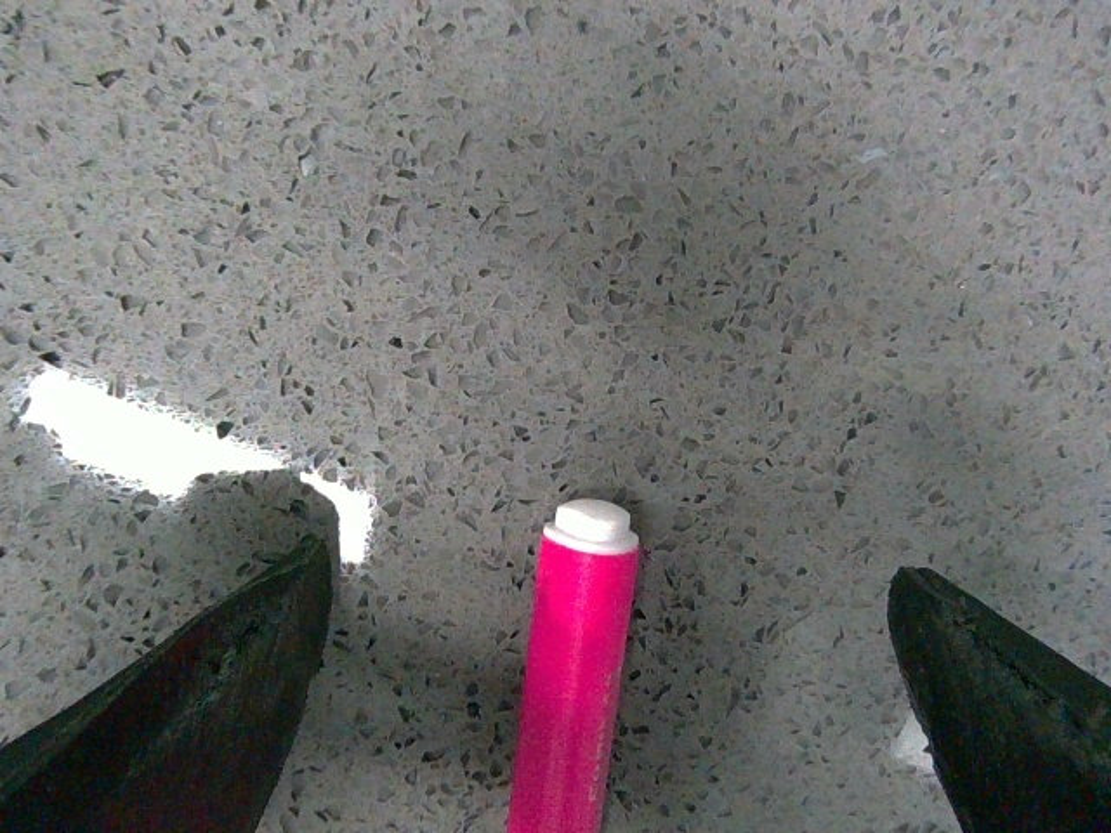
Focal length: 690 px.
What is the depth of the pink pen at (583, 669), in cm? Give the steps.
Physical span ≈ 1.4 cm
Edge pixels: (527, 662), (620, 674)
Apparent span = sqrt((620 - 527)^2 + (674 - 662)^2) = 94 px
Depth = focal length * physical span / apparent span = 690 * 1.4 / 94 = 10.3 cm
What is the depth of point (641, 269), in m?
0.107
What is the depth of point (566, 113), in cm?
10.3
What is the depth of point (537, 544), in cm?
10.7
